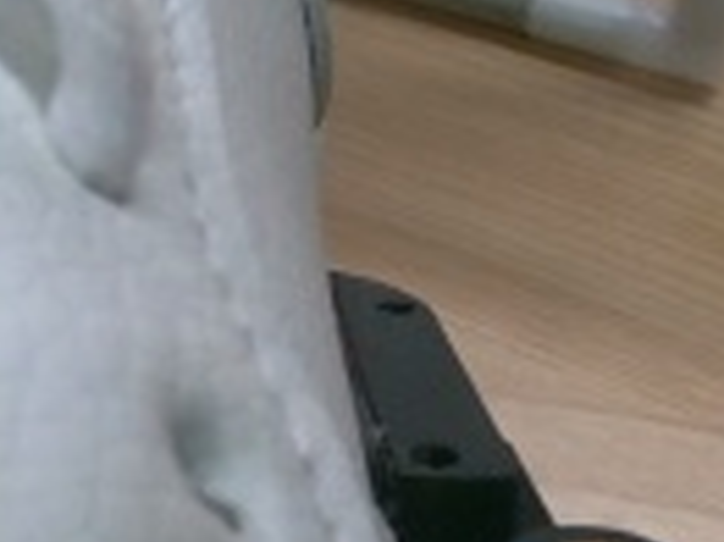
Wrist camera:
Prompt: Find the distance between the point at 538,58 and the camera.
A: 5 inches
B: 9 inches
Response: B

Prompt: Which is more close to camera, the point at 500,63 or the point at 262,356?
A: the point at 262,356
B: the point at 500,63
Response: A

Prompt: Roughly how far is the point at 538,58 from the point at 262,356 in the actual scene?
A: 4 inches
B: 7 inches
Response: B

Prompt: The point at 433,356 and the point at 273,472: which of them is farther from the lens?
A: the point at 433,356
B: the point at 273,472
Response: A

